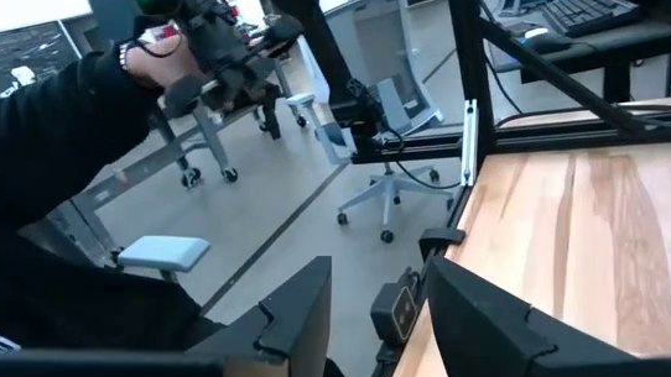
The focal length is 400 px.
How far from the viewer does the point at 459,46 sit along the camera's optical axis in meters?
0.663

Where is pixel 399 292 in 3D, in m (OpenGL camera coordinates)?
(0.067, -0.109, -0.417)

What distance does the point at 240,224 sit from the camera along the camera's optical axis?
2839 millimetres

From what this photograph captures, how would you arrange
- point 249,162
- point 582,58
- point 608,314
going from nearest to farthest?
point 608,314 → point 582,58 → point 249,162

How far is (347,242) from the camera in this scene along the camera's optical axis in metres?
2.212

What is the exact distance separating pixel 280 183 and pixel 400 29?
1.706 metres

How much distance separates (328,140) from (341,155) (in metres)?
0.101

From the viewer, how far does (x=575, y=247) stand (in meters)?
0.464

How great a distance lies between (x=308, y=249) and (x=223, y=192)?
4.980ft

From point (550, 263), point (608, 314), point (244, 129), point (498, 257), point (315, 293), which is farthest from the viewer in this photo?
point (244, 129)

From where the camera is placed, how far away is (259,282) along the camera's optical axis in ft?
7.044

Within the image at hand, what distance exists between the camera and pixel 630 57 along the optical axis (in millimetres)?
893

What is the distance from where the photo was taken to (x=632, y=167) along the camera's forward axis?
56.6 centimetres

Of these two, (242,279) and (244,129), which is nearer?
(242,279)

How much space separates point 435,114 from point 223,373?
2.106 m

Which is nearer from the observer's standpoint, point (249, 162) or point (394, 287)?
point (394, 287)

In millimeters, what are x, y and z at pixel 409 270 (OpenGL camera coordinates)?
(87, -96, -467)

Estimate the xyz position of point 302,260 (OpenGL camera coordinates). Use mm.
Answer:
(-180, -396, -2200)

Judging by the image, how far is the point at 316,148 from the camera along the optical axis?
379.9 cm

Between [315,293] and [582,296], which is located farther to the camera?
[582,296]

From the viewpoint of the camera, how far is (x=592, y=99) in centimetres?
61.5

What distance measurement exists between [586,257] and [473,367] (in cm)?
45.4

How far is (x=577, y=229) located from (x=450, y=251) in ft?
0.517
